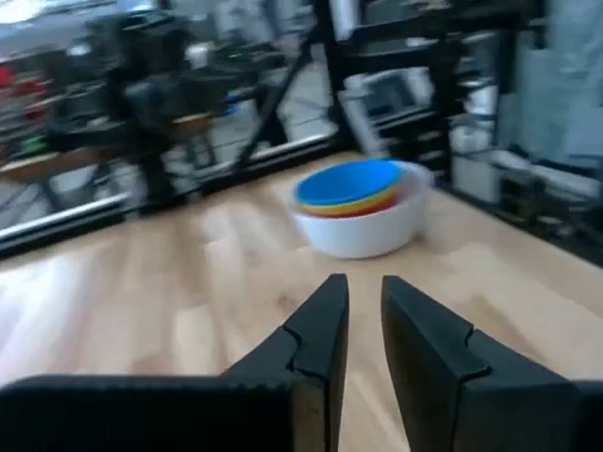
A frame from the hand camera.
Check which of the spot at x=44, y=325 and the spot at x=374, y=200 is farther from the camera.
The spot at x=44, y=325

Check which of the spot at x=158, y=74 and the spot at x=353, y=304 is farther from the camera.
The spot at x=158, y=74

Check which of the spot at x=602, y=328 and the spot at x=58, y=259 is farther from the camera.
The spot at x=58, y=259

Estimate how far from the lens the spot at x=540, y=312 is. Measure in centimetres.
30.7cm

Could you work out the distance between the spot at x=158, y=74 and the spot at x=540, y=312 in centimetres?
56.6cm

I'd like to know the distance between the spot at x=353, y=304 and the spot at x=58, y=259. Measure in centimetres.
52.2cm

